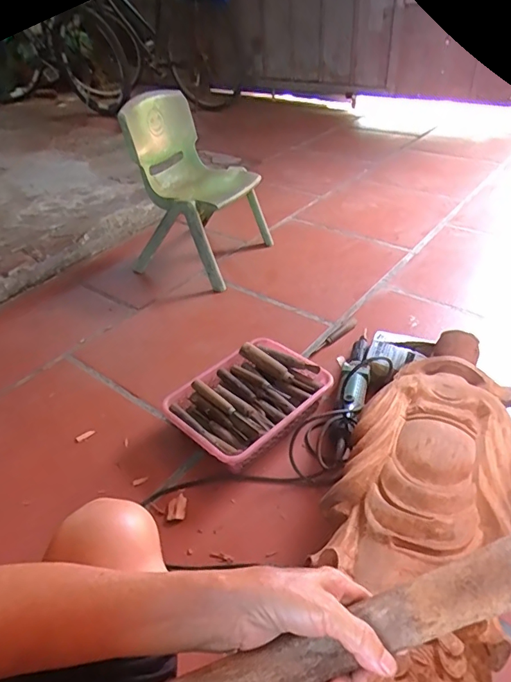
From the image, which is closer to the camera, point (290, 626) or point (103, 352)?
point (290, 626)

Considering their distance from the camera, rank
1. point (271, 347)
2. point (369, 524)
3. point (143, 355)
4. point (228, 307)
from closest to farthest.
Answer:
point (369, 524) < point (271, 347) < point (143, 355) < point (228, 307)

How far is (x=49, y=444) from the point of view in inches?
39.14

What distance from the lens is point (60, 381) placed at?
115.0 cm

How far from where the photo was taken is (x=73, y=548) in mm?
396

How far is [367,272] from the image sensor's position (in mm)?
1504

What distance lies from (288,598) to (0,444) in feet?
2.888

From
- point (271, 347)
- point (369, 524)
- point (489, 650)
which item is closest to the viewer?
point (489, 650)

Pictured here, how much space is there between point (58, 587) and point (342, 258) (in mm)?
1388

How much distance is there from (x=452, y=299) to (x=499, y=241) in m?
0.440

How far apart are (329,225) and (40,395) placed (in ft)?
3.810

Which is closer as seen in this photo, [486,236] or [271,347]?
[271,347]

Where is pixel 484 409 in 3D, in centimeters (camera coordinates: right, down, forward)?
(39.9, 11.9, 81.8)

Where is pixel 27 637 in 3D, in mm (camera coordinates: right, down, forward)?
(-159, 207, 328)

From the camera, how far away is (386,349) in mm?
1059

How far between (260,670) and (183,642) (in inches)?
2.30

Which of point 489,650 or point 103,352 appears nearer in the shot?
point 489,650

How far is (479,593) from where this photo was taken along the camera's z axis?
0.373 m

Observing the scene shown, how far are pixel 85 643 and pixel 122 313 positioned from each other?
1.113 meters

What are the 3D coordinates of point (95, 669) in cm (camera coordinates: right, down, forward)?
(-12.2, 25.0, 35.8)

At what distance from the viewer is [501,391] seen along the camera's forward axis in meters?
0.899

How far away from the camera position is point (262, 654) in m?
0.328

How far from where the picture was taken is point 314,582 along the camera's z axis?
0.348m
